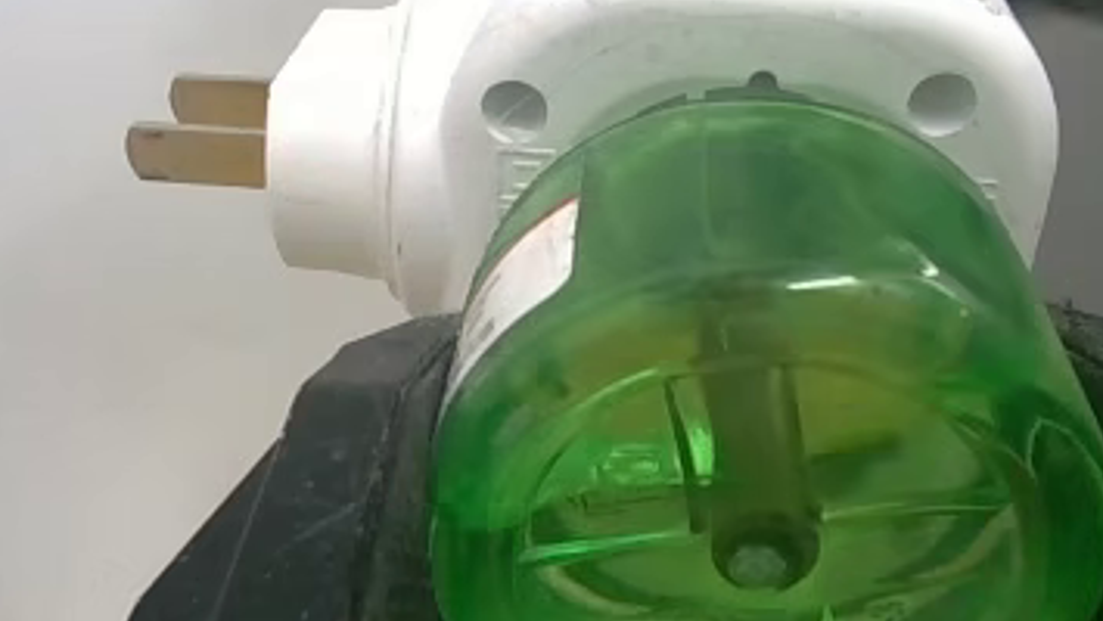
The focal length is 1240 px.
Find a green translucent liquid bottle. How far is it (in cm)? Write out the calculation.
Position in the image: (772, 526)
Edges: (439, 439), (1101, 439)
Size in pixels = 1101 − 439 = 662 px
Actual size ≈ 3.7 cm
Depth = focal length × actual size ÷ size in pixels = 1240 × 3.7 ÷ 662 = 6.9 cm
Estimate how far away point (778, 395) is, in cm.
6.8
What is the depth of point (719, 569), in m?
0.073
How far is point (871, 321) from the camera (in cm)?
6.6
